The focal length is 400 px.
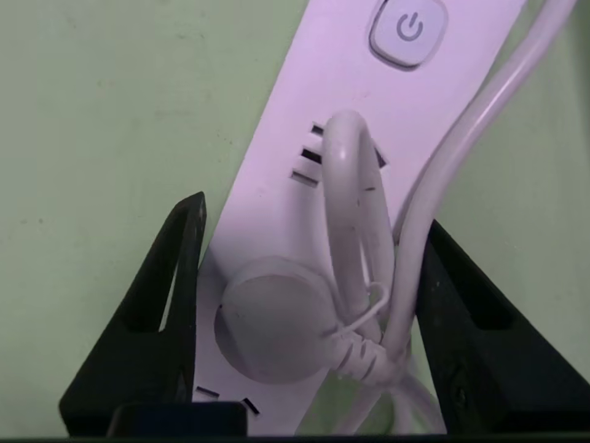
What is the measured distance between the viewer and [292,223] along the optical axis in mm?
116

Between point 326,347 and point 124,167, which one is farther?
point 124,167

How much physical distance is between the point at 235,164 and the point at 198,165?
0.013 meters

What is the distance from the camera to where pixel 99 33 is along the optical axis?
0.121 meters

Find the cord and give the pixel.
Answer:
[432, 203]

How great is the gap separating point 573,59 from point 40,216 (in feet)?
0.599

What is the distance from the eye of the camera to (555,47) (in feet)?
0.408

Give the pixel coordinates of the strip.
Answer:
(310, 123)

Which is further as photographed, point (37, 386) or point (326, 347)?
point (37, 386)

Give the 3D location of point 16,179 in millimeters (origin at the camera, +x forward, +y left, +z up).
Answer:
(133, 98, 15)

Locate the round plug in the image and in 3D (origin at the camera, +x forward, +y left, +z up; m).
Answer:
[273,320], at (0.107, 0.006, -0.027)

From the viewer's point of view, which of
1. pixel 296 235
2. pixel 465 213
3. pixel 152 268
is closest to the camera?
pixel 152 268

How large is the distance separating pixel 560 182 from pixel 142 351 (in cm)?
13.7

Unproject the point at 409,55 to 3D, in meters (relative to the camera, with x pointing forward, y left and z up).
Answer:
(0.105, -0.030, 0.043)

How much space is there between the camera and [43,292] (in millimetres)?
144

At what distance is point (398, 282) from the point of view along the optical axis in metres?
0.110

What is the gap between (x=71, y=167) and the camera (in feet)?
0.433

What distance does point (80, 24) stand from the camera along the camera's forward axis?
121mm

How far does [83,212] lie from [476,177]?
136 millimetres

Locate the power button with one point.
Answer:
[408, 29]

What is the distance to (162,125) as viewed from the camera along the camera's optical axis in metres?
0.129
